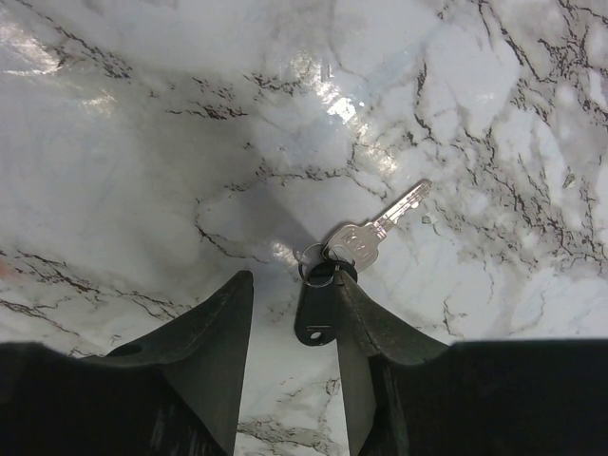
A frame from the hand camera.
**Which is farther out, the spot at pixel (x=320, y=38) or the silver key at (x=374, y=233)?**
The more distant is the silver key at (x=374, y=233).

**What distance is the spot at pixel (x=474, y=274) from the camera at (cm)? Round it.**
The depth is 18 centimetres.

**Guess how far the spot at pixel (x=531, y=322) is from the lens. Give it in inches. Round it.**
Looks like 8 inches.

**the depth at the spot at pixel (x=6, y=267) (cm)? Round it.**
Around 13 centimetres.

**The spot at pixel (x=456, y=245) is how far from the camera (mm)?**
Looks like 170 millimetres.

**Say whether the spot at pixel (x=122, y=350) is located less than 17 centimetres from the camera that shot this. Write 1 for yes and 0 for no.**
1

